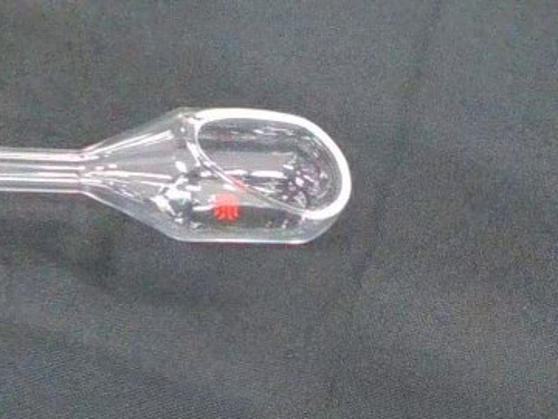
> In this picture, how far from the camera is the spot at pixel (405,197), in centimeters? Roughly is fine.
28 cm
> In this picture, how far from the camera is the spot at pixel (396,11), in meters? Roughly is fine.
0.33 m
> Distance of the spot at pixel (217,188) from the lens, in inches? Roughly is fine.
10 in
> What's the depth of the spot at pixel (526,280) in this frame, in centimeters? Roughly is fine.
27 cm
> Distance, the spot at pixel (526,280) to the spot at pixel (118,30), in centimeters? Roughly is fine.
15 cm
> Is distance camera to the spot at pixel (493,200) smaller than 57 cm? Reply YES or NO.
YES
